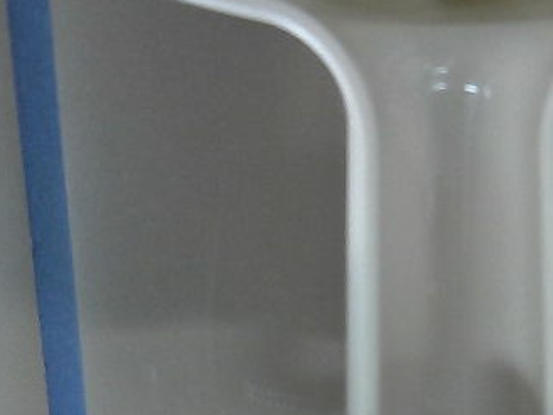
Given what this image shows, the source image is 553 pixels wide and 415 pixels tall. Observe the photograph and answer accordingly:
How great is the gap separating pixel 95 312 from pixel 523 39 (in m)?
0.128

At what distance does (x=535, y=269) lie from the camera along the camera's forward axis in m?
0.129

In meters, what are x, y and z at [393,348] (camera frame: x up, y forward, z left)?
(-0.024, 0.130, -0.020)

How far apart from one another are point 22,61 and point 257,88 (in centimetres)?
5.5

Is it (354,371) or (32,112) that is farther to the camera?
(32,112)

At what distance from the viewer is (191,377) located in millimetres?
211

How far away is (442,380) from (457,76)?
0.054 meters

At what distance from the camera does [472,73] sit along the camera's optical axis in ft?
0.459

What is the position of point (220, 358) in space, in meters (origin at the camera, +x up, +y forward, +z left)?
(-0.040, 0.209, 0.015)

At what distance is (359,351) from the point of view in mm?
124

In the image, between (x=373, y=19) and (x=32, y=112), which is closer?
(x=373, y=19)

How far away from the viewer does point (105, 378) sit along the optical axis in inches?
8.40

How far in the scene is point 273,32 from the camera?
191 millimetres

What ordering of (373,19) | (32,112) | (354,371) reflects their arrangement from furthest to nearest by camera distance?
(32,112) → (373,19) → (354,371)

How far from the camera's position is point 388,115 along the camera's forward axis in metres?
0.139

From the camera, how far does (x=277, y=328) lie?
0.206 metres

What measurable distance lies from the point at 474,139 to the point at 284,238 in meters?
0.074

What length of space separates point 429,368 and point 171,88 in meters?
0.100

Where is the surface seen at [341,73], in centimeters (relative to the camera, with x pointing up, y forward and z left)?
(2.3, 13.9, -1.1)

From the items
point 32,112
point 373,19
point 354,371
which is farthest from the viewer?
point 32,112

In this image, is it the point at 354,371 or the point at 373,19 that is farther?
the point at 373,19

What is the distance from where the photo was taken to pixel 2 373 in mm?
216

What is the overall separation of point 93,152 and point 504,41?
106 millimetres
